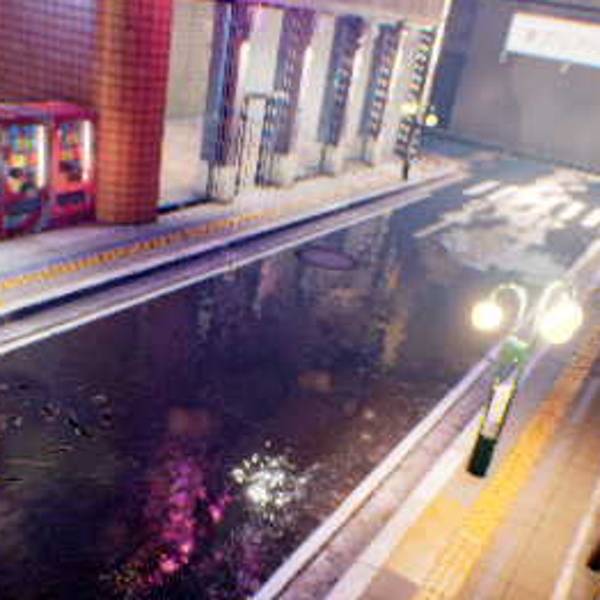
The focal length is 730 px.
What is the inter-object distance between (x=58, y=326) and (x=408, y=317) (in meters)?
6.13

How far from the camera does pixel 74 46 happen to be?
1399 centimetres

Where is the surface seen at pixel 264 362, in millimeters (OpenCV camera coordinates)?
(-531, 964, 10636)

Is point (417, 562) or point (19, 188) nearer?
point (417, 562)

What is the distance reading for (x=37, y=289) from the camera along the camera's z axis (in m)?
11.2

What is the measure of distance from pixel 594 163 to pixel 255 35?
1586 cm

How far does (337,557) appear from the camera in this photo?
687 centimetres

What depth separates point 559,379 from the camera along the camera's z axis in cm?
1134

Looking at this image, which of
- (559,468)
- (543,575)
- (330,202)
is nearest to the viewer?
(543,575)

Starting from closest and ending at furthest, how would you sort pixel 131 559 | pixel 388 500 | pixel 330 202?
pixel 131 559 < pixel 388 500 < pixel 330 202

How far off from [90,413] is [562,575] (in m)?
5.46

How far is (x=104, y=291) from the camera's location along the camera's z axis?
12.0m

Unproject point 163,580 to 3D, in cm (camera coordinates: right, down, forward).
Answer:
(-121, 251, 619)

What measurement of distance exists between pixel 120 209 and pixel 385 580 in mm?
10318

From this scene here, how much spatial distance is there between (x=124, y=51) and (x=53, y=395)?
7417 millimetres

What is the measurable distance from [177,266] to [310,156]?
1243cm

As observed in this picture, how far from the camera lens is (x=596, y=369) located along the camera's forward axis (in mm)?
11943

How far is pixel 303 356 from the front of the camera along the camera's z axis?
11.1 metres

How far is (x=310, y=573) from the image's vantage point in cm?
659

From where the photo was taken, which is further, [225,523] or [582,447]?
[582,447]

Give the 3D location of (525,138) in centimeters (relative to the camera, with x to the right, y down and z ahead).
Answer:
(1012, -702, 3510)

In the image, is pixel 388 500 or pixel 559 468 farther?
pixel 559 468

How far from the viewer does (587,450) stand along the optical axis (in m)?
9.37
